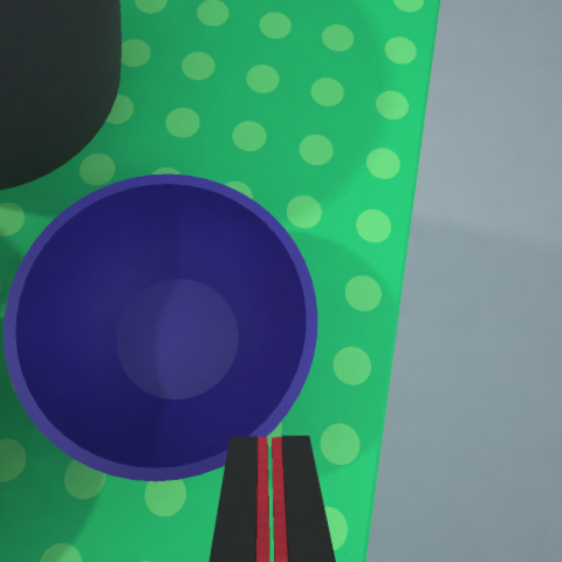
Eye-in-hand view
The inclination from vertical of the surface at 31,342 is 10 degrees.
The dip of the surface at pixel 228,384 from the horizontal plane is 44 degrees.
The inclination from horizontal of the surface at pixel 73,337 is 56 degrees.
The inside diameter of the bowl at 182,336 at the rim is 96 millimeters.
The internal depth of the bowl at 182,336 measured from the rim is 45 millimeters.
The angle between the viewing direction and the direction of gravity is 16 degrees.
